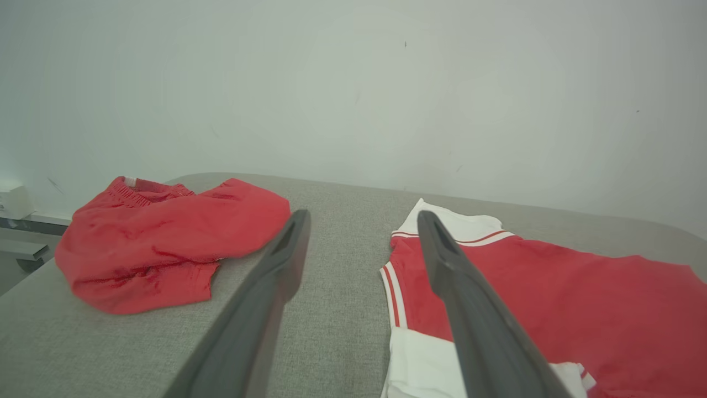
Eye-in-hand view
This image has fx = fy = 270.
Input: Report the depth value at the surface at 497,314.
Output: 6 cm
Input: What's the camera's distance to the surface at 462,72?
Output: 55 cm
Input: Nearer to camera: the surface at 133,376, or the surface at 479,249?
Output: The surface at 133,376
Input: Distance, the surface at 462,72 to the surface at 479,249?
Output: 40 cm
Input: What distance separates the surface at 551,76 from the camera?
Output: 55 cm
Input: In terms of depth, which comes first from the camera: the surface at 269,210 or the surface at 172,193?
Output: The surface at 269,210
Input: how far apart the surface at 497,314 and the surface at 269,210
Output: 26 cm
